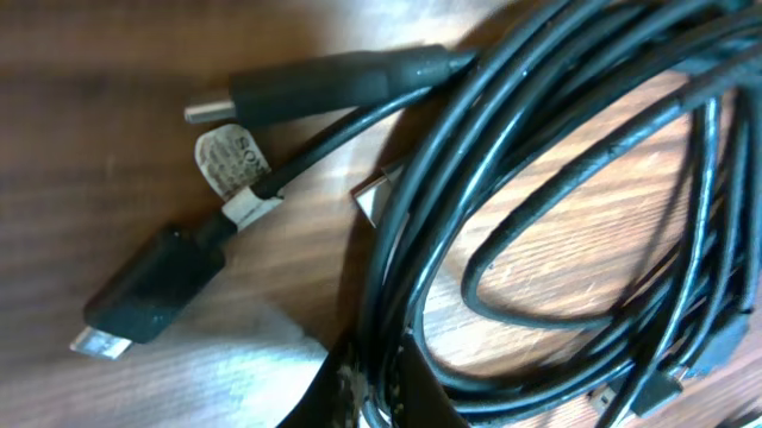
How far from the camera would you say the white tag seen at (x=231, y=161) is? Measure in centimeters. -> 6.6
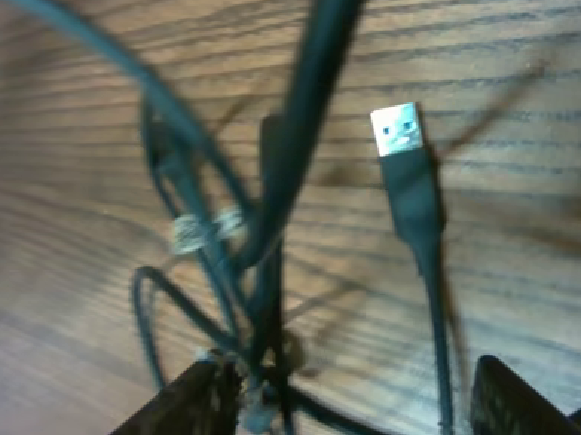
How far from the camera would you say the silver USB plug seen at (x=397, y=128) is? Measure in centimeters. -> 14.1
